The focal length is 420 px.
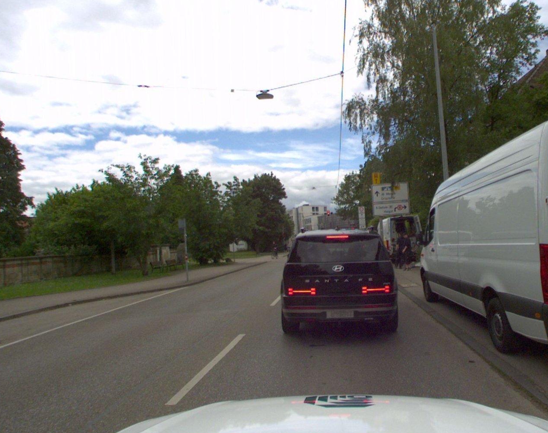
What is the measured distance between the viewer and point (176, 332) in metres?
7.55

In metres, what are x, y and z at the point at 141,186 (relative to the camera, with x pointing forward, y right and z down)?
(22.47, -6.51, -1.44)

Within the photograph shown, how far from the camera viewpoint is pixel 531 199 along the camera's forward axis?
388 centimetres

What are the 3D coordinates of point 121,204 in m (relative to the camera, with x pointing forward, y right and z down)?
(22.52, -7.46, -0.58)

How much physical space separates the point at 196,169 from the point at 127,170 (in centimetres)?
996

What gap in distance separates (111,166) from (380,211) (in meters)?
14.1

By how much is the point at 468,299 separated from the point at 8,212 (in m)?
54.2

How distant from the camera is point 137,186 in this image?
22.5m

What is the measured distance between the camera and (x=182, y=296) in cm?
1413

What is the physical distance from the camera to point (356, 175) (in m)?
64.7

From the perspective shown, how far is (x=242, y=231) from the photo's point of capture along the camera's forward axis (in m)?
36.6

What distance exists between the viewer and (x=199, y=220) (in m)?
33.8

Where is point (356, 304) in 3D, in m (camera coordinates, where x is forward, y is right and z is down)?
(5.85, 1.21, 1.26)

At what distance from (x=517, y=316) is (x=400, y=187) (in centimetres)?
1859

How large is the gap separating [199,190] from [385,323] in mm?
27186

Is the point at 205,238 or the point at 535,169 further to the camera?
the point at 205,238

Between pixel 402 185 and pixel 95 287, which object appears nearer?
pixel 95 287

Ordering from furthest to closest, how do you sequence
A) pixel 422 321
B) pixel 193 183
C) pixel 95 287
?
pixel 193 183, pixel 95 287, pixel 422 321

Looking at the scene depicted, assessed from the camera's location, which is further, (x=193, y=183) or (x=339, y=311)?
(x=193, y=183)

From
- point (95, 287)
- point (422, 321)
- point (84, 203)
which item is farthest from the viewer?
point (84, 203)

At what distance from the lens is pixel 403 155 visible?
65.4 feet

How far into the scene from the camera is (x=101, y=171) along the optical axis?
23011 mm

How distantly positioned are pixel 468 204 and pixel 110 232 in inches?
939
